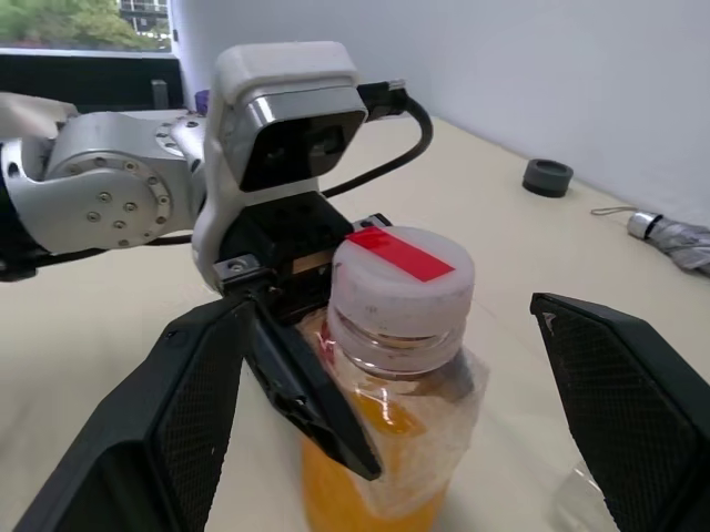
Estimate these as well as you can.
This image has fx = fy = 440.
Prompt: dist the point at 413,229 to the cap @ 401,277?
Response: The estimated distance from the cap @ 401,277 to the point at 413,229 is 3 cm.

Prompt: Can you see whether the cap @ 401,277 or the point at 413,229 is farther from the camera?
Response: Ranking the cap @ 401,277 and the point at 413,229 by depth, the farther comes out as the point at 413,229.

Prompt: how far the point at 352,444 from the point at 122,122
Response: The real-world distance between the point at 352,444 and the point at 122,122 is approximately 19 cm.

